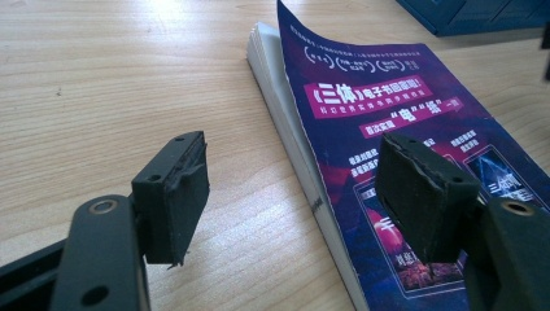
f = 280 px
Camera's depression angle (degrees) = 53°
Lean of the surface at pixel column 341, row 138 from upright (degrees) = 74°
